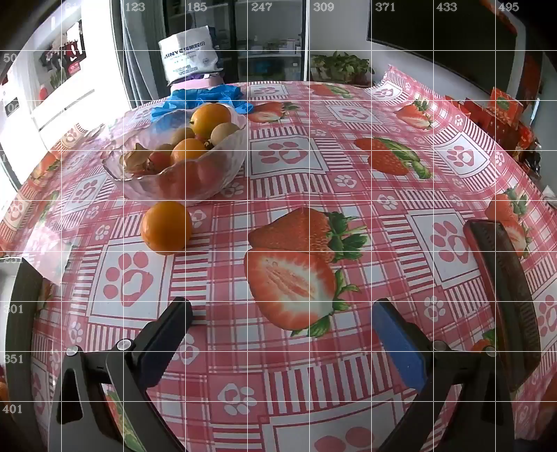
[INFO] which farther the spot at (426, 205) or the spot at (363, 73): the spot at (363, 73)
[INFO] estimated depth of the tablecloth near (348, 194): 17.8 cm
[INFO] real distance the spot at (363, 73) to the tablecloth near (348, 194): 216.7 cm
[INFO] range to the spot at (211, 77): 102.1 cm
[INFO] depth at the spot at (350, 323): 11.5 cm
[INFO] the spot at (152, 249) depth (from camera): 13.2 cm
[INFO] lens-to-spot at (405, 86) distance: 32.3 cm
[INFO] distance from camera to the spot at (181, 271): 13.7 cm
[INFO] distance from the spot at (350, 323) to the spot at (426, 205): 14.0 cm
